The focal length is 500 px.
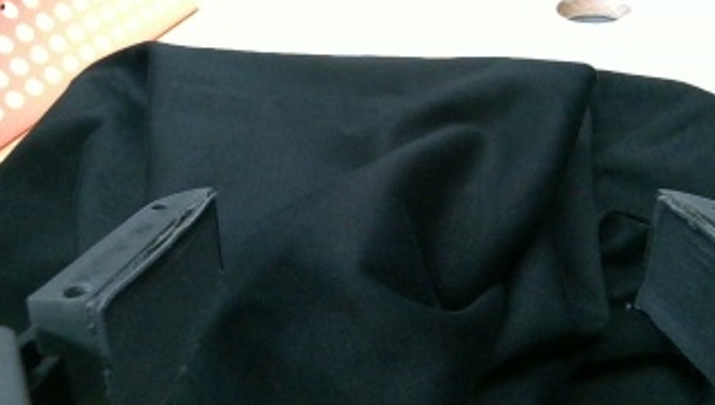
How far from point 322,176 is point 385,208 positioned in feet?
0.12

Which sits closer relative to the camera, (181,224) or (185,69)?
(181,224)

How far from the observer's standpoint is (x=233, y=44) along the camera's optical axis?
1.269 ft

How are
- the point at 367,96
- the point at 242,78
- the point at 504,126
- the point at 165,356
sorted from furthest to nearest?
the point at 242,78 > the point at 367,96 > the point at 504,126 > the point at 165,356

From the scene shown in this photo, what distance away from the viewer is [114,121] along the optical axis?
20.6 centimetres

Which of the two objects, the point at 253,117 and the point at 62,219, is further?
the point at 62,219

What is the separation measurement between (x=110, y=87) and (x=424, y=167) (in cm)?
16.5

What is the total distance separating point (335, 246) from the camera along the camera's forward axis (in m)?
0.10

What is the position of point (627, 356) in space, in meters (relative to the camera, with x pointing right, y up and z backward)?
(0.075, -0.043, -0.135)

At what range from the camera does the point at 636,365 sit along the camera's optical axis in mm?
136

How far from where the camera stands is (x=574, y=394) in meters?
0.13

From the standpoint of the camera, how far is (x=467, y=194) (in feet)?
0.45

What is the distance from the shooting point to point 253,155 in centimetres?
16.4

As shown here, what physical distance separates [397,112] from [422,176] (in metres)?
0.04

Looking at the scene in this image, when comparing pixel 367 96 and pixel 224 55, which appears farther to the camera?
pixel 224 55

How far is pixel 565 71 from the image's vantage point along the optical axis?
14.9 centimetres

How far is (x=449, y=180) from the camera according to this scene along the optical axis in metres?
0.14

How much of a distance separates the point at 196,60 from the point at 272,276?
0.459ft

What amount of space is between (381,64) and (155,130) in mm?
86

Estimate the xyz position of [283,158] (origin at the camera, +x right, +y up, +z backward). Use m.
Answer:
(-0.023, 0.014, -0.159)

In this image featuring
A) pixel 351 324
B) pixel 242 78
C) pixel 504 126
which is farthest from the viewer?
pixel 242 78

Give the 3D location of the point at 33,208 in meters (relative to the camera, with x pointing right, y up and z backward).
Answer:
(-0.130, -0.002, -0.206)
